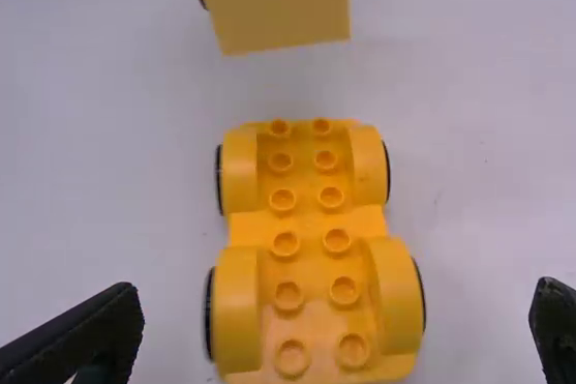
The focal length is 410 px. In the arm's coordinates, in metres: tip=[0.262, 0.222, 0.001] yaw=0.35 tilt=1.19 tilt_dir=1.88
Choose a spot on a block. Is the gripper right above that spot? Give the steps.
Block: at (282, 9)
Spot straight below the gripper: (328, 332)
Gap right in the image ≈ -0.015 m
Gap up in the image ≈ 0.048 m
Image right, in the arm's axes = (cos(yaw), sin(yaw)) = (cos(0.35), sin(0.35)) = (0.939, 0.343)
Image up, in the arm's axes = (-sin(yaw), cos(yaw)) = (-0.343, 0.939)
Move = gap right * image right + gap up * image up = -0.015 * (0.939, 0.343) + 0.048 * (-0.343, 0.939) = (-0.031, 0.040) m
Goal = tip + move = (0.262, 0.222) + (-0.031, 0.040) = (0.231, 0.262) m
Length of the move = sqrt((-0.031)^2 + 0.040^2) = 0.051 m
Lined up (within 0.02 m)? 0.051 >= 0.02, so no
